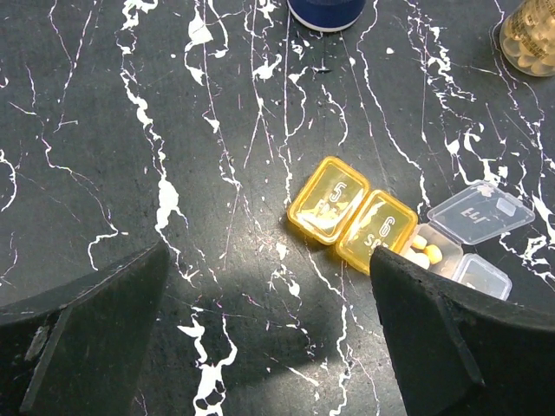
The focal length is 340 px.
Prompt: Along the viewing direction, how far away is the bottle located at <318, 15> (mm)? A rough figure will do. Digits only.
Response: 202

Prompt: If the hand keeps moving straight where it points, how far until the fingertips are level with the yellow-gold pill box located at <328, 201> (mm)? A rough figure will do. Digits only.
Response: 31

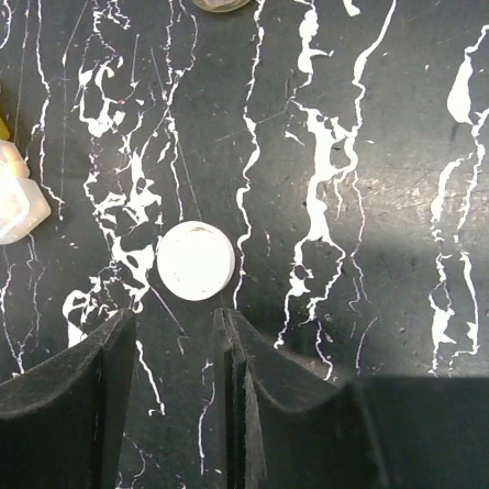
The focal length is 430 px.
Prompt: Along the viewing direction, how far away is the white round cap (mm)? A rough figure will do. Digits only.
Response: 230

